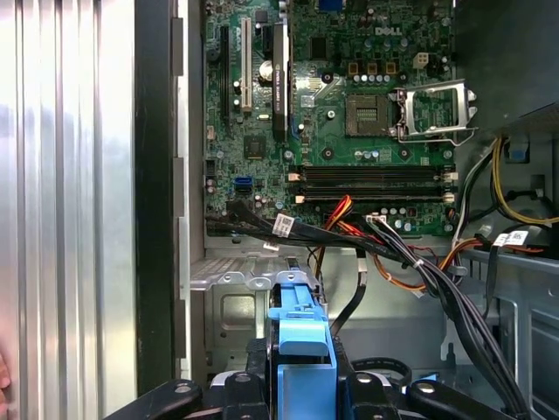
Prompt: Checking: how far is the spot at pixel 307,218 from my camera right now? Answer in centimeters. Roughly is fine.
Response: 34

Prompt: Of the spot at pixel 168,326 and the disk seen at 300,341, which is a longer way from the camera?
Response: spot at pixel 168,326

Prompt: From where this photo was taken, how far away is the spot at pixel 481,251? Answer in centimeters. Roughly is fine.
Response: 29

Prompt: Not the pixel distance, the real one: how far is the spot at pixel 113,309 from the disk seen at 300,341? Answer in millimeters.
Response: 295

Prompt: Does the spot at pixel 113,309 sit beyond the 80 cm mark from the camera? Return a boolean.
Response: false

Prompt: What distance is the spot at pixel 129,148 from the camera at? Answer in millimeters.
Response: 353

